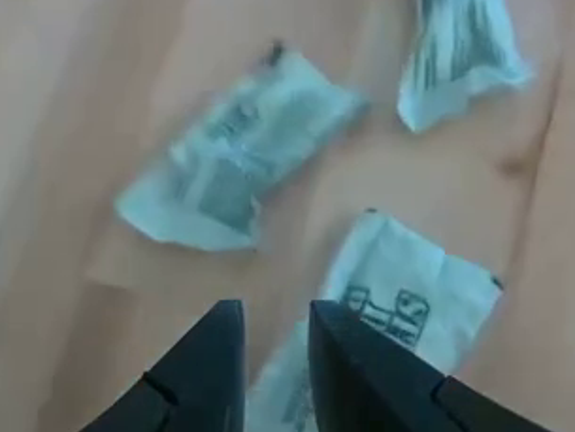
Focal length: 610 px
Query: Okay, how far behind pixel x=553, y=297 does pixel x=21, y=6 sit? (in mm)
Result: 29
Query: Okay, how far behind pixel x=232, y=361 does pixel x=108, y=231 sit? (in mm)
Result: 55
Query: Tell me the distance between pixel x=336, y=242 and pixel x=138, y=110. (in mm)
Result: 57
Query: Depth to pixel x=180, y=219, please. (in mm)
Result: 128
